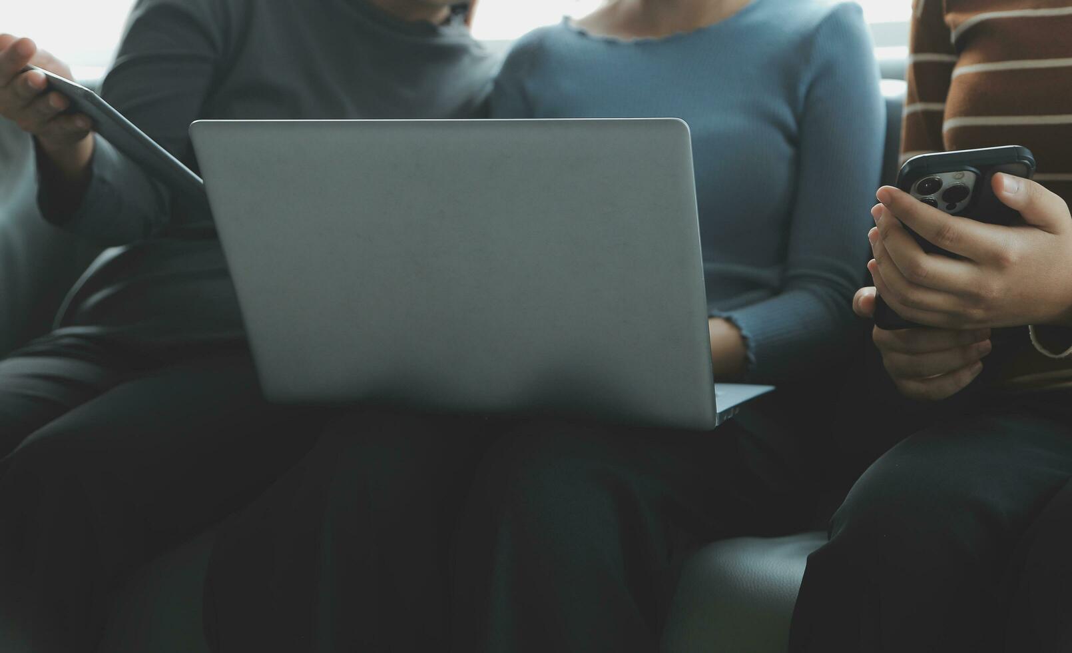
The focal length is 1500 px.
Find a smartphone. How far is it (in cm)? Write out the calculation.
Pixel: (959, 196)
Endpoints: (875, 323), (1010, 145)
Apparent size = √((1010 − 875)² + (323 − 145)²) = 223 px
Actual size ≈ 15.0 cm
Distance from the camera = focal length × actual size / apparent size = 1500 × 15.0 / 223 = 100.9 cm
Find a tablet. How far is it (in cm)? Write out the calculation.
Pixel: (128, 136)
Endpoints: (29, 65), (203, 198)
Apparent size = √((203 − 29)² + (198 − 65)²) = 219 px
Actual size ≈ 17.8 cm
Distance from the camera = focal length × actual size / apparent size = 1500 × 17.8 / 219 = 121.9 cm
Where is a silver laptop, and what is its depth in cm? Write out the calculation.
Pixel: (469, 265)
Endpoints: (217, 222), (770, 389)
Apparent size = √((770 − 217)² + (389 − 222)²) = 578 px
Actual size ≈ 40.5 cm
Distance from the camera = focal length × actual size / apparent size = 1500 × 40.5 / 578 = 105.1 cm
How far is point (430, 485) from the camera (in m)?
1.148
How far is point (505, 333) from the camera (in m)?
1.064
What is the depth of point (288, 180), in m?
1.060
